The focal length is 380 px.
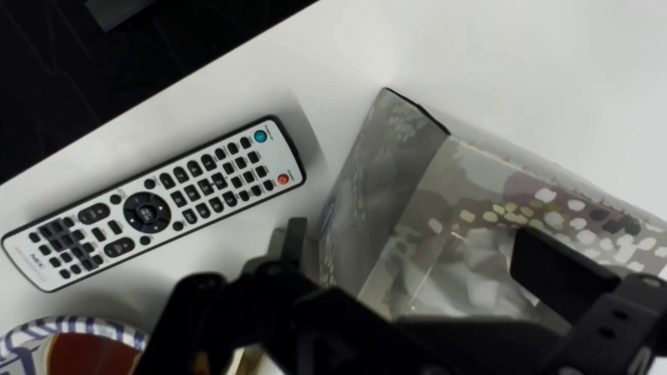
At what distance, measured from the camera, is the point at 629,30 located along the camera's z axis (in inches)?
8.94

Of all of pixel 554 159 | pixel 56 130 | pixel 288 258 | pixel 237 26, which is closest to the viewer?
pixel 288 258

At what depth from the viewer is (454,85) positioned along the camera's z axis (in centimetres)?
23.3

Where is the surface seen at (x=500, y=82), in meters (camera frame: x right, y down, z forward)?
(0.100, -0.066, 0.234)

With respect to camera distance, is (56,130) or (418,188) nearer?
(418,188)

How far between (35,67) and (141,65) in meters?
0.246

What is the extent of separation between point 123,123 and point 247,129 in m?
0.080

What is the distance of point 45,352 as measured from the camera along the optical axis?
276 mm

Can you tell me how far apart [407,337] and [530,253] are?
8.8cm

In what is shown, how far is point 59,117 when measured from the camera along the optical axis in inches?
37.29

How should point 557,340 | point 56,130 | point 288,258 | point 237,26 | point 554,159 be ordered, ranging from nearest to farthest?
point 557,340
point 288,258
point 554,159
point 237,26
point 56,130

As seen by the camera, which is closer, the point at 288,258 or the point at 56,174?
the point at 288,258

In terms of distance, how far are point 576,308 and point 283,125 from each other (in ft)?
0.572

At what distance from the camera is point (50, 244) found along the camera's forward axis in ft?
0.785

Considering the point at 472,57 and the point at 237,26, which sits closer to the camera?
the point at 472,57

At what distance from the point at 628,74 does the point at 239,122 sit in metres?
0.242

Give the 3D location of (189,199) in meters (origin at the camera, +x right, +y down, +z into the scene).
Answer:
(-0.089, 0.006, 0.231)

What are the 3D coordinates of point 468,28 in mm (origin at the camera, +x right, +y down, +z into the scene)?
(77, -93, 222)

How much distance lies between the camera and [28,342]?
0.858 feet

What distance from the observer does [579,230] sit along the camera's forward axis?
14.8 centimetres

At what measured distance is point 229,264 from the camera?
0.272m

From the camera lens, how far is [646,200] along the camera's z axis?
0.271m

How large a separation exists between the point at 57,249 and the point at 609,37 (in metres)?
0.363
